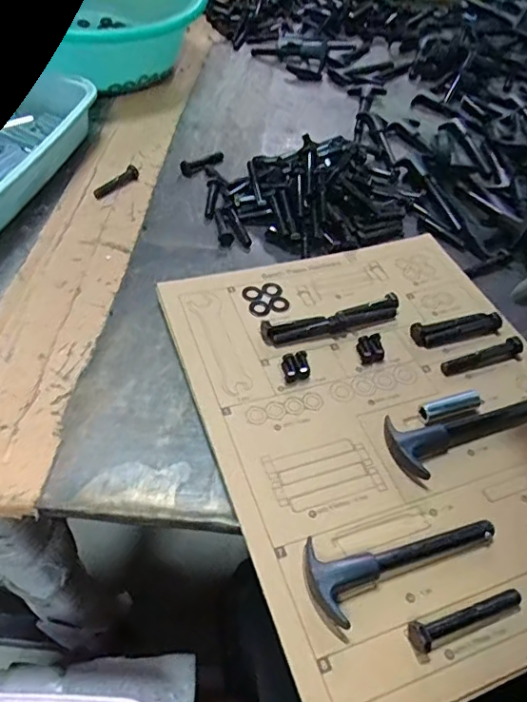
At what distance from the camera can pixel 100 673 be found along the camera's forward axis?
48.2 cm

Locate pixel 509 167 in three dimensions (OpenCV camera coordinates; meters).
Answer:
(0.325, -0.242, 0.704)

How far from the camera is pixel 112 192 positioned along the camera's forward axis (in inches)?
24.67

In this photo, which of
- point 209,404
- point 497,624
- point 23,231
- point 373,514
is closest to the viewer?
point 497,624

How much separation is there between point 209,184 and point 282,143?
0.15 meters

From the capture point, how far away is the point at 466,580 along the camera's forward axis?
34.1 centimetres

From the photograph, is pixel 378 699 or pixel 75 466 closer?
pixel 378 699

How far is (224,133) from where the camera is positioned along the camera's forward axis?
0.74 meters

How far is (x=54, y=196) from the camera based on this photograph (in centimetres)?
61.8

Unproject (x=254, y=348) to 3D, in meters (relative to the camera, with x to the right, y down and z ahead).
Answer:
(-0.008, -0.002, 0.466)

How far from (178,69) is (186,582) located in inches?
32.36

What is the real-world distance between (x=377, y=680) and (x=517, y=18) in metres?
1.30

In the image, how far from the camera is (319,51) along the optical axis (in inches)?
35.13

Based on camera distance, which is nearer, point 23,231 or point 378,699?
point 378,699

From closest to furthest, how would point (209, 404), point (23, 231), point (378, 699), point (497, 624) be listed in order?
point (378, 699) → point (497, 624) → point (209, 404) → point (23, 231)

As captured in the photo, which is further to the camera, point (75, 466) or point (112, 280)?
point (112, 280)

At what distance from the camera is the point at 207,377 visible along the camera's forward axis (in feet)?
1.42

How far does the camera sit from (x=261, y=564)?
33.8 cm

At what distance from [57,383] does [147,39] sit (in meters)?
0.56

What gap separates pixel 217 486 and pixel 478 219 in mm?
463

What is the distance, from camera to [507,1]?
3.785 feet

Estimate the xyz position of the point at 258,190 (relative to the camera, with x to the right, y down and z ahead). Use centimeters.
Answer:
(-0.6, -18.2, 60.5)

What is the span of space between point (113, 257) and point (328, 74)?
57.0cm
